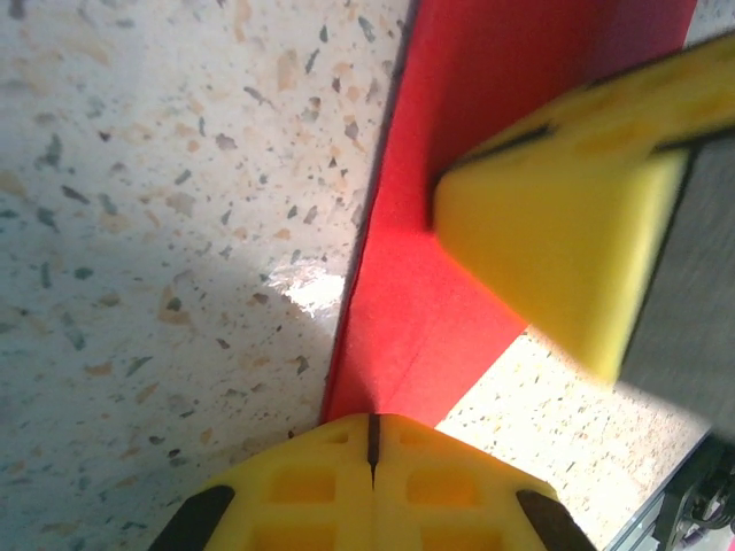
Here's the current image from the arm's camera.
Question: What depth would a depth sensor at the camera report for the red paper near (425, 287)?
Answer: 91 mm.

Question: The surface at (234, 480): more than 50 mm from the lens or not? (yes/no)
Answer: Yes.

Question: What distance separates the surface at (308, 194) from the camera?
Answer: 70 mm.

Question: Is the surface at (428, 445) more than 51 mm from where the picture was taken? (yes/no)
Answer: Yes.

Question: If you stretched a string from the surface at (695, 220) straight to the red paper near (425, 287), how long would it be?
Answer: 48 mm.

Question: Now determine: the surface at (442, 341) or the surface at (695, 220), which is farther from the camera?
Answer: The surface at (442, 341).

